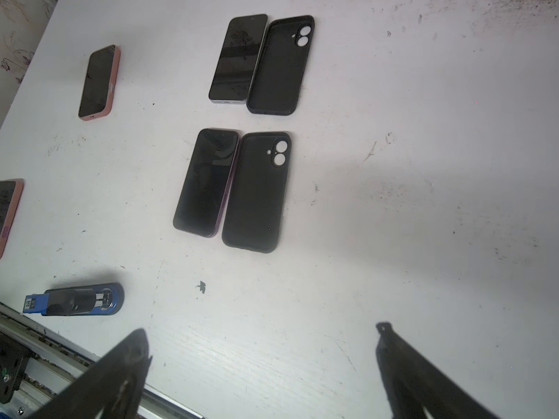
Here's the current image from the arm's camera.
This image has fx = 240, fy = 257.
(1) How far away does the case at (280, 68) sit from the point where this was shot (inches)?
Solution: 13.7 in.
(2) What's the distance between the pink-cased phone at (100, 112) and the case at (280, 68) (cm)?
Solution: I'd say 34.3 cm.
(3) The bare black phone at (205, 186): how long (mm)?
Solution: About 146 mm.
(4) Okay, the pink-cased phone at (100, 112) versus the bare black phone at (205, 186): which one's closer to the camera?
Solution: the bare black phone
